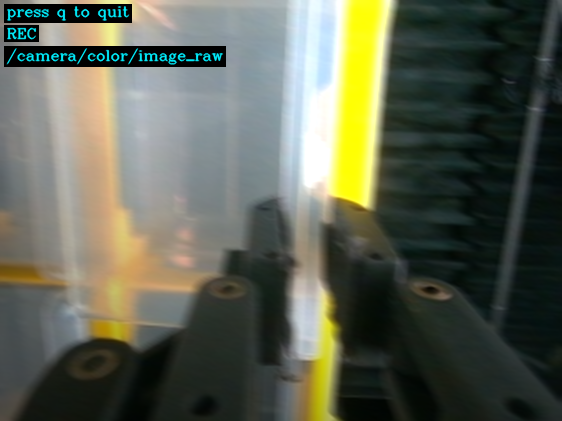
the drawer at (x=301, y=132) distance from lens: 0.10 m
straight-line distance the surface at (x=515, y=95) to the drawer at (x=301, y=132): 2.18 m
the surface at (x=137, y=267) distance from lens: 0.17 m
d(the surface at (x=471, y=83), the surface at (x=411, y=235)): 0.81 m
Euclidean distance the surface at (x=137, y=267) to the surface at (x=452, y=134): 2.03 m
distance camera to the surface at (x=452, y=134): 1.94 m
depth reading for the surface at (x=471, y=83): 1.88 m
